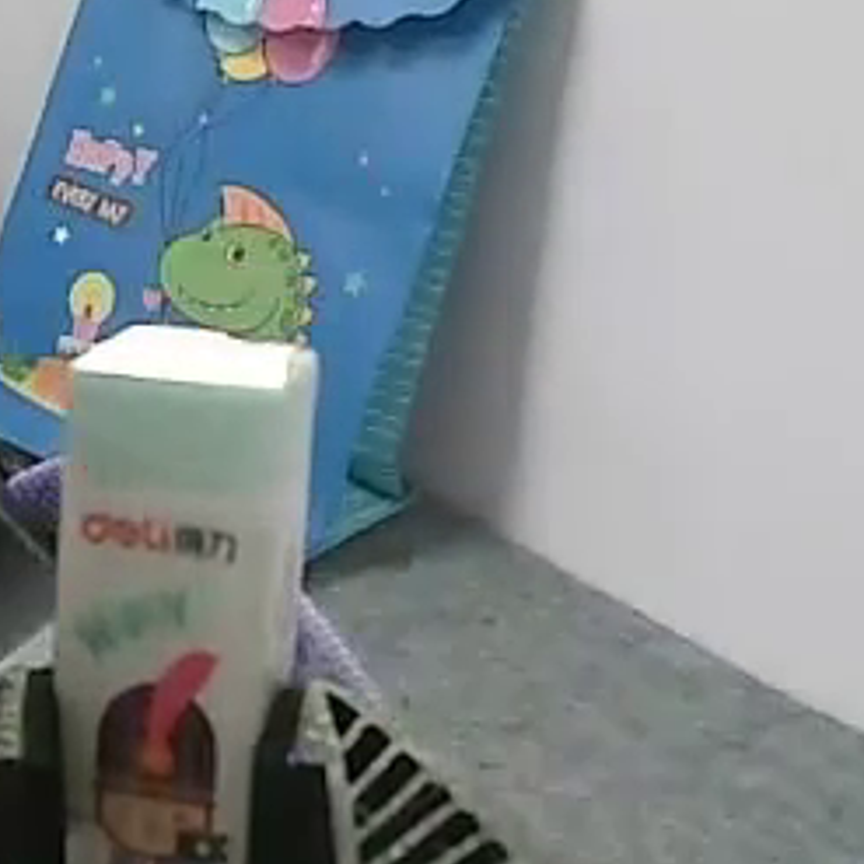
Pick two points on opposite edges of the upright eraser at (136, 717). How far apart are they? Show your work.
True span ~ 1.6 cm
Edge pixels: (56, 711), (262, 727)
Span in pixels = sqrt((262 - 56)**2 + (727 - 711)**2) = 207 px
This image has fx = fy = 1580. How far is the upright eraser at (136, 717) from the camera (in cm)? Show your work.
Depth = focal length * true span / span in pixels = 1580 * 1.6 / 207 = 12.2 cm
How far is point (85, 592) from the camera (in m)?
0.124
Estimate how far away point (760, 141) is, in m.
0.529
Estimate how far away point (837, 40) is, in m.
0.504
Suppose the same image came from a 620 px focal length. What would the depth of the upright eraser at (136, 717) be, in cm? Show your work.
Depth = focal length * true span / span in pixels = 620 * 1.6 / 207 = 4.8 cm
